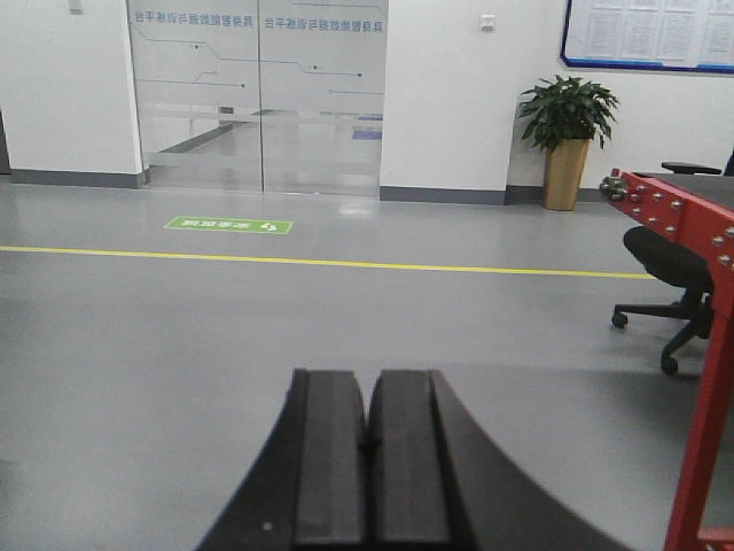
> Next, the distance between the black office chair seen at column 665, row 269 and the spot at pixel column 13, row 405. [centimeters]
roughly 215.4cm
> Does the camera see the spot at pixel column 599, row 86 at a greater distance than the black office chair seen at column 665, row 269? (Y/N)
Y
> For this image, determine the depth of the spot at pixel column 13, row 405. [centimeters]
roughly 167.1cm
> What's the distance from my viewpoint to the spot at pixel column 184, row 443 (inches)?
roughly 60.6in
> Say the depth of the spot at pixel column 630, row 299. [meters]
roughly 2.626m
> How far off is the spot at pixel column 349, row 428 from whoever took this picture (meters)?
roughly 0.099m
